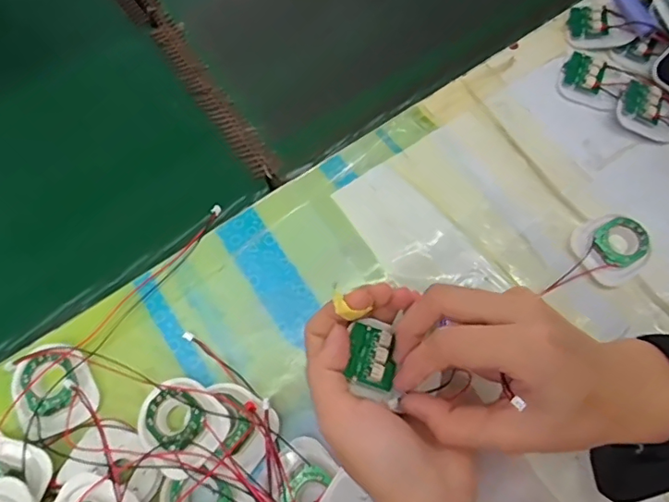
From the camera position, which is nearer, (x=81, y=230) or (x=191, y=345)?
(x=191, y=345)

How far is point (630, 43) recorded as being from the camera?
1.375 ft

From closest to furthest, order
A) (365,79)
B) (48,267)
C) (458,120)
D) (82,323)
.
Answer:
(82,323)
(458,120)
(365,79)
(48,267)

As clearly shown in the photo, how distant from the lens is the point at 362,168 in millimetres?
396

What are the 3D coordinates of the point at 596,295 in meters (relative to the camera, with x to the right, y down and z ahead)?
(0.182, 0.030, 0.367)

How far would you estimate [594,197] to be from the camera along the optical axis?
395 millimetres

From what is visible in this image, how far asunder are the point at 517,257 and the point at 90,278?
57.5 cm

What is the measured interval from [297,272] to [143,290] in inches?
4.25

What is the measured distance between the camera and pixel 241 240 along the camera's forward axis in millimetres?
384

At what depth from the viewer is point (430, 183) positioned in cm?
39.5

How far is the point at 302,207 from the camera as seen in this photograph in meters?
0.384

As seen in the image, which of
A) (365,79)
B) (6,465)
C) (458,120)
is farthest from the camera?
(365,79)

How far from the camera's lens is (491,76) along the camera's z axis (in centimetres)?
43.0

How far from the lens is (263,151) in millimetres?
423

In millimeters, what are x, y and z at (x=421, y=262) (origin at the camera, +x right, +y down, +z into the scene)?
(63, 7, 379)

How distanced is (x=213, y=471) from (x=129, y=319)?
11.5cm

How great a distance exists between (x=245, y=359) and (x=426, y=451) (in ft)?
0.472

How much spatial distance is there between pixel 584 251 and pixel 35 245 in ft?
2.149

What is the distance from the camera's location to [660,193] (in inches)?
15.46

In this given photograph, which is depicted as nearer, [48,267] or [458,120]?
[458,120]

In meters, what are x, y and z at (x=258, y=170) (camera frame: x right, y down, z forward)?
(-0.062, -0.066, 0.426)

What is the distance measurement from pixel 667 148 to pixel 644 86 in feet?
0.171

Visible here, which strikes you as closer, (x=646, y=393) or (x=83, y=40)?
(x=646, y=393)
